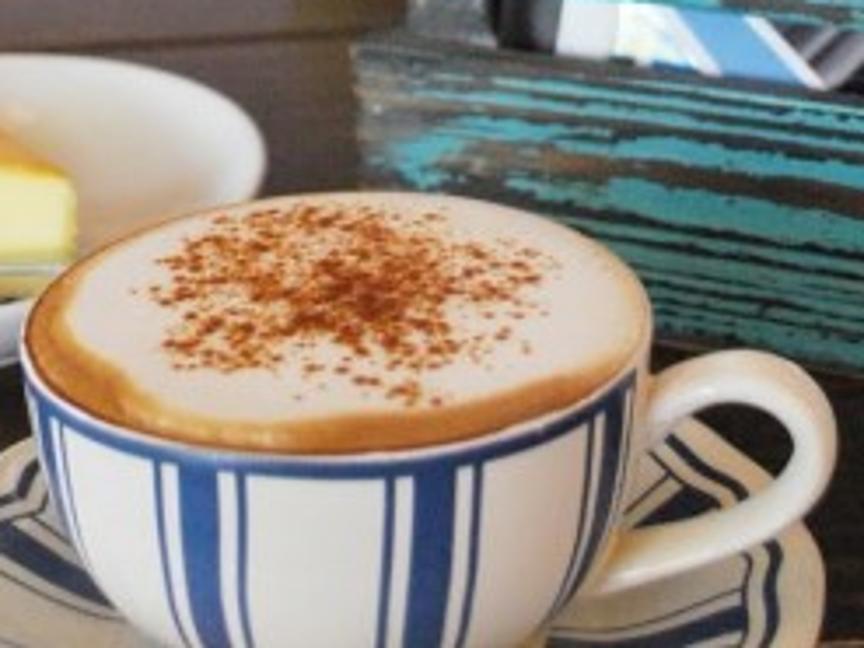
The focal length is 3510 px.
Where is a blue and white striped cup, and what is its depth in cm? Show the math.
Location: (404, 527)
Endpoints: (96, 569), (830, 471)
Span in pixels = sqrt((830 - 96)^2 + (569 - 471)^2) = 741 px
Physical span: about 11.6 cm
Depth = focal length * physical span / span in pixels = 3510 * 11.6 / 741 = 54.9 cm
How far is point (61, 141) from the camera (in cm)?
83.6
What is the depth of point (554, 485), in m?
0.547
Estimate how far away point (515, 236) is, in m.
0.602
